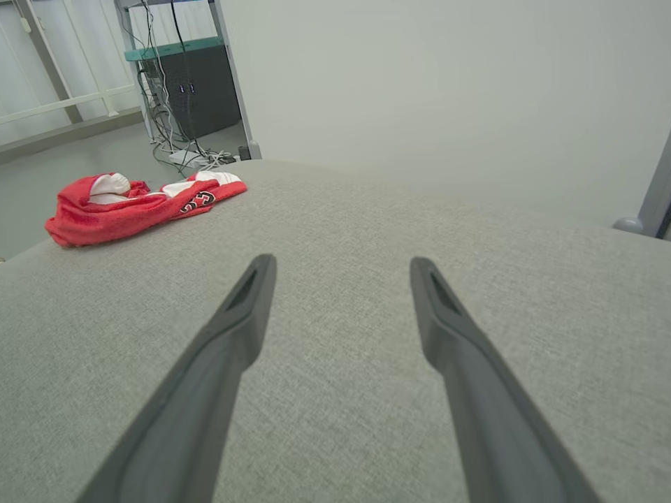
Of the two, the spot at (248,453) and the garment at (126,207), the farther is the garment at (126,207).
